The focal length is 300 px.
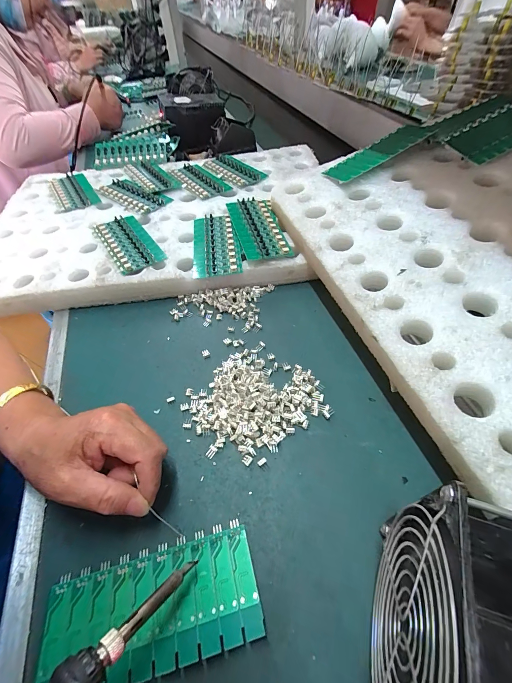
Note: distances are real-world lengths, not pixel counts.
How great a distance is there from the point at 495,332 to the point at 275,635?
275 mm

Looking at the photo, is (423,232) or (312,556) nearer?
(312,556)

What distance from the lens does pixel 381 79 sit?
1002 millimetres

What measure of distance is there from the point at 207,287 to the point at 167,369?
0.124 metres

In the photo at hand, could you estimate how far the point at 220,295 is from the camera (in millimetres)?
393

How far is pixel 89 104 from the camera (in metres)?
0.773

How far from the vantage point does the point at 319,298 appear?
39.5cm

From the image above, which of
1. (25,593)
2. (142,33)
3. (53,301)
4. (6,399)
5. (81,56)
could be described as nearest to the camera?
(25,593)

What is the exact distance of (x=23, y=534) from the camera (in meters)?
0.237

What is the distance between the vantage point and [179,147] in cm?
69.0

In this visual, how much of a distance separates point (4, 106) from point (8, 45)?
22.5cm

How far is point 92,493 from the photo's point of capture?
0.207m

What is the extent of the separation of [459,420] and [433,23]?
2.215 meters

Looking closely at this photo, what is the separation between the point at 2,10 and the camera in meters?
0.694

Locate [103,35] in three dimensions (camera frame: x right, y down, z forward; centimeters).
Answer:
(-91.3, -182.7, 179.5)

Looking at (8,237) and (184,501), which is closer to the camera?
(184,501)

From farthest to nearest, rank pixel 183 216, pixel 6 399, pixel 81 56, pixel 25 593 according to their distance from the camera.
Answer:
1. pixel 81 56
2. pixel 183 216
3. pixel 6 399
4. pixel 25 593

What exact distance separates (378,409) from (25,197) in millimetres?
676

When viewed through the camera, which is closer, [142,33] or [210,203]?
[210,203]

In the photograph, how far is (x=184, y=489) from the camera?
0.837 ft

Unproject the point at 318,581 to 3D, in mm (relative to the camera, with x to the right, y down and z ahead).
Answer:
(44, 169, 211)

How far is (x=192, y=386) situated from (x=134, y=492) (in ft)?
0.386

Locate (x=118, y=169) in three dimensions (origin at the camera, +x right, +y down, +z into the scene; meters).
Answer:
(-0.270, -0.337, 0.590)
